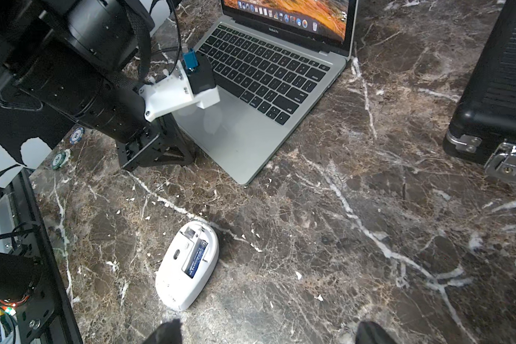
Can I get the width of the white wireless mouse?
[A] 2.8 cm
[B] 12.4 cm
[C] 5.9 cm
[C]
